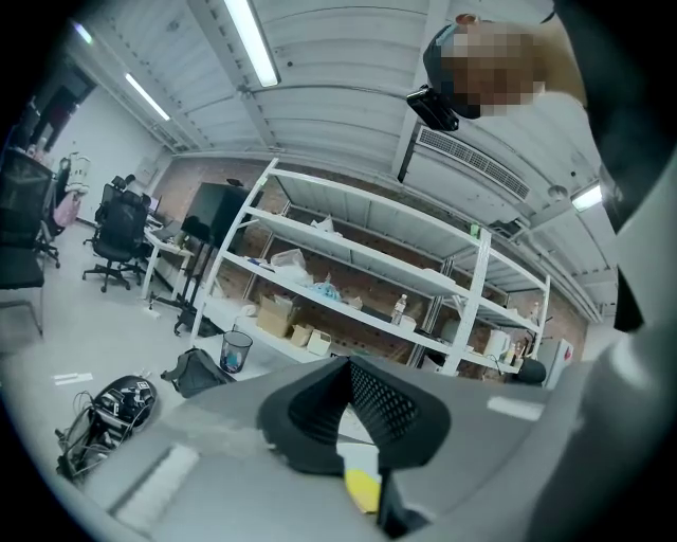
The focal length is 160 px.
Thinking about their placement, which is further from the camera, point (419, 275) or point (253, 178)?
point (253, 178)

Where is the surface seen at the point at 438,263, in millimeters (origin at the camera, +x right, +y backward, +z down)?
(1051, -1580, -120)

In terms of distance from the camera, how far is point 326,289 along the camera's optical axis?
1079 mm

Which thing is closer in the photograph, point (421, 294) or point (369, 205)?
point (369, 205)

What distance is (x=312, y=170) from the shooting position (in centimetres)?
188.6

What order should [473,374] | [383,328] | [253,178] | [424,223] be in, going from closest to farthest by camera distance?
[383,328] → [424,223] → [473,374] → [253,178]

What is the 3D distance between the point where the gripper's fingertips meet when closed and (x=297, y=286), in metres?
0.977

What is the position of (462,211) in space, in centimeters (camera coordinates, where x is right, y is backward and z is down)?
(141.6, -153.5, -73.9)

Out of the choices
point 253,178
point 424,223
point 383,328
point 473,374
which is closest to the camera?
point 383,328

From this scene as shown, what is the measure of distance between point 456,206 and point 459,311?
49.40 inches

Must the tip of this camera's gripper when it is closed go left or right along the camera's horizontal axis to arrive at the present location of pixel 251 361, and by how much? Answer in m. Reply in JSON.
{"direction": "left", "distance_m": 0.810}

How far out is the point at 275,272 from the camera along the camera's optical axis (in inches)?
45.64

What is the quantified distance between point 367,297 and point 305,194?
1.217m

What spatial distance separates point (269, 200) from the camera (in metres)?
1.861

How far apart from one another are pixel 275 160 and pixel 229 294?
159.5 centimetres

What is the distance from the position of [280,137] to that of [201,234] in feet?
5.887

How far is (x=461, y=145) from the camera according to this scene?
959 millimetres

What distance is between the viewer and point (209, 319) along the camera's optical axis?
1.597 m

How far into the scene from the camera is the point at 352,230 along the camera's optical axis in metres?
1.700

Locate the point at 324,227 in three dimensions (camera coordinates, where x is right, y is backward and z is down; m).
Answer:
(-0.151, -1.325, -0.402)

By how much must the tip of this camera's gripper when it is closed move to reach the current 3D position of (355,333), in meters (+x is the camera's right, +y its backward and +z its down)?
(0.135, -1.450, 0.557)

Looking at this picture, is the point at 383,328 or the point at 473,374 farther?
the point at 473,374

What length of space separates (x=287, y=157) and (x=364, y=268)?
6.009 feet

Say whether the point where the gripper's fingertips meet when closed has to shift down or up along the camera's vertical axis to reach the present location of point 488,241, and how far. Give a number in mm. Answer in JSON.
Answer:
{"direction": "up", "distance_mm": 307}

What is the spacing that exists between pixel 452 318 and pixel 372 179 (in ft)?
5.950

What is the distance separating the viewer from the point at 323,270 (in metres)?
1.676

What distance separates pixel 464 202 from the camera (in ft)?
4.639
